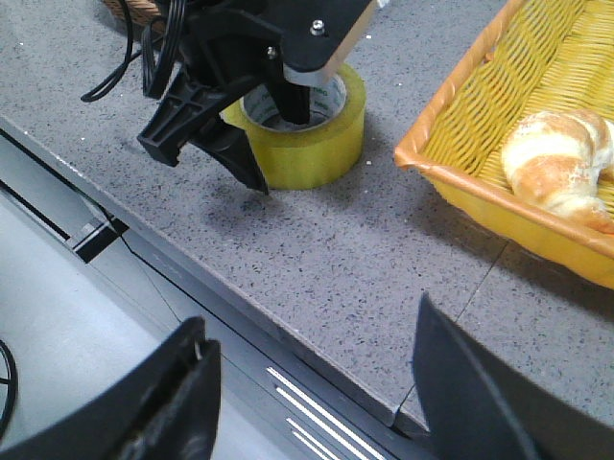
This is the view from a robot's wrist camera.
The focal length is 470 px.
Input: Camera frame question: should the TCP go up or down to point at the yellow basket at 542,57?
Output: up
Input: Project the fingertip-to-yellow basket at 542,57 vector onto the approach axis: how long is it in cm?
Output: 34.4
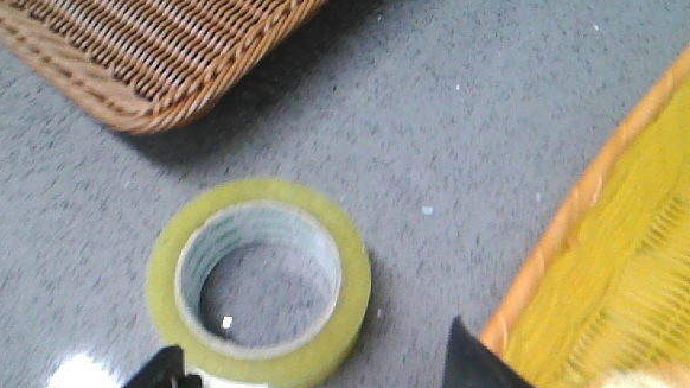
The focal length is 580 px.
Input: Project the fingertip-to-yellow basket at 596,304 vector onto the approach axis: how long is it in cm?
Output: 18.3
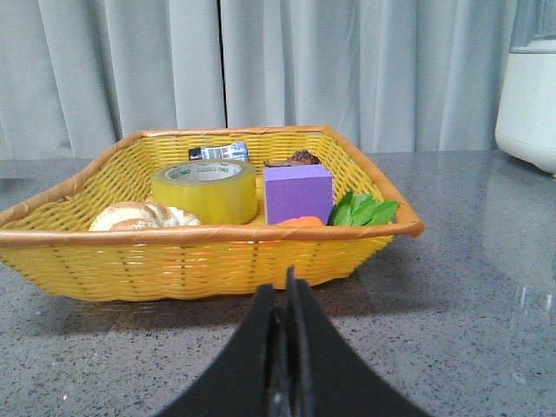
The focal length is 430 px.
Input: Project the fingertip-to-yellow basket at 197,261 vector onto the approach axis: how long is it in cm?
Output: 14.4
